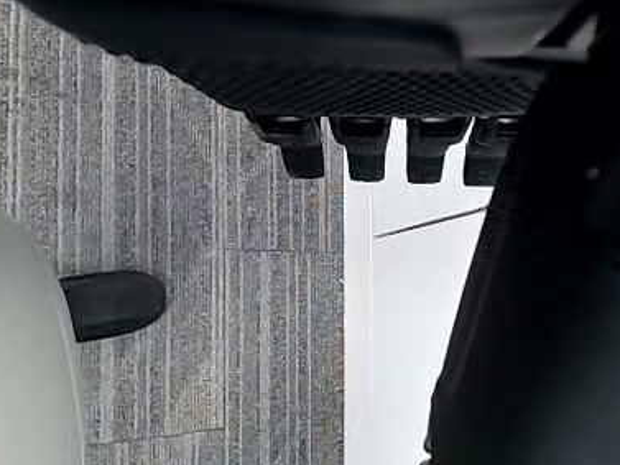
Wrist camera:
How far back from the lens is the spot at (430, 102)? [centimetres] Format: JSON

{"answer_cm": 7.6}

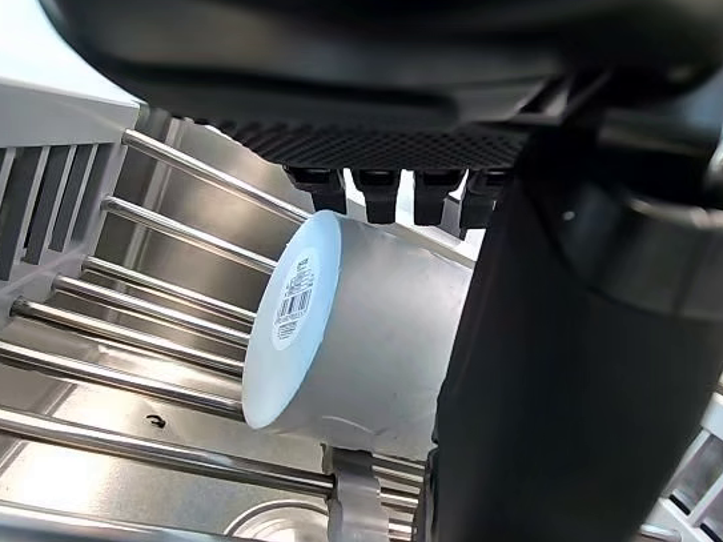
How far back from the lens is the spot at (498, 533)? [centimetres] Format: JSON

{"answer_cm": 5.8}

